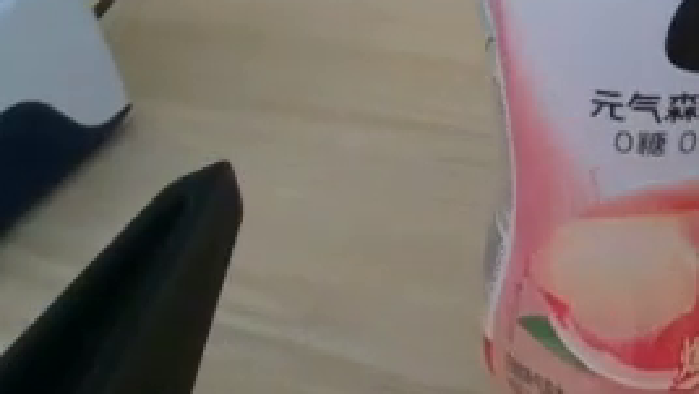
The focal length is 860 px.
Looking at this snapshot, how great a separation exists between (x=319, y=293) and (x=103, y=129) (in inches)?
4.81

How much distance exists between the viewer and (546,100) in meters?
0.131

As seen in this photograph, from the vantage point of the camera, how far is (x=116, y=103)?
345 mm

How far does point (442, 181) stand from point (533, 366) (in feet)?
0.418

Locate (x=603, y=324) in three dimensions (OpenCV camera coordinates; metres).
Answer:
(0.049, 0.025, 0.159)

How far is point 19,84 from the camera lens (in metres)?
0.303

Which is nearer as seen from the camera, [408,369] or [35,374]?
[35,374]

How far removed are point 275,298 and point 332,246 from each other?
2.6 centimetres

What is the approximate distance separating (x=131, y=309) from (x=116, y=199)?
0.227 metres

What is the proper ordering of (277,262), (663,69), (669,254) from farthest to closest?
(277,262) > (669,254) > (663,69)

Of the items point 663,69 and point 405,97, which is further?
point 405,97

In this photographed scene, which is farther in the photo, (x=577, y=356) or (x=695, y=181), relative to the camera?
(x=577, y=356)

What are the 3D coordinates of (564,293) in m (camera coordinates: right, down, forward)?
(0.040, 0.018, 0.157)

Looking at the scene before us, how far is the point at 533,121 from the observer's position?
13.6cm

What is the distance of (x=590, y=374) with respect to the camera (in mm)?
168

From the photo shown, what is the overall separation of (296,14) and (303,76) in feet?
0.187

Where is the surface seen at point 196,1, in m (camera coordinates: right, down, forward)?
(-0.070, -0.094, 0.438)

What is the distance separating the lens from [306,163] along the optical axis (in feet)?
1.037

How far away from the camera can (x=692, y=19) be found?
113 mm

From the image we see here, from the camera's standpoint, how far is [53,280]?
289mm

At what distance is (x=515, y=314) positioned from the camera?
170 millimetres

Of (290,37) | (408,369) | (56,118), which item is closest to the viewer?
(408,369)

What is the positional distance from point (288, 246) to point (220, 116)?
8.7cm
